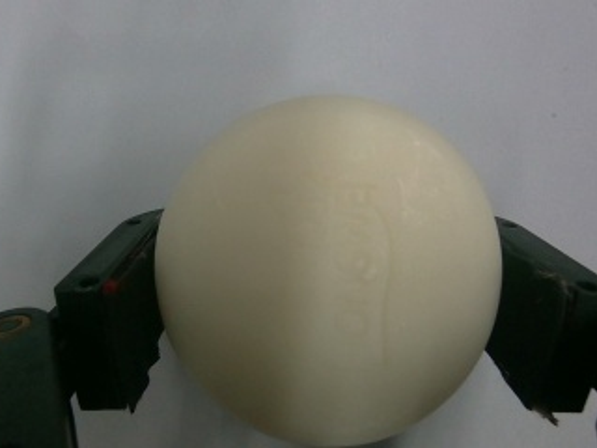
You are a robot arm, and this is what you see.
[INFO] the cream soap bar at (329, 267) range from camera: 0.063 metres
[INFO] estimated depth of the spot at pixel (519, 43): 0.109 metres
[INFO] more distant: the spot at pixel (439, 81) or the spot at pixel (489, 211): the spot at pixel (439, 81)
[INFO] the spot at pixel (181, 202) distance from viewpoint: 0.071 metres
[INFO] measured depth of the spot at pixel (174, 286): 0.071 metres
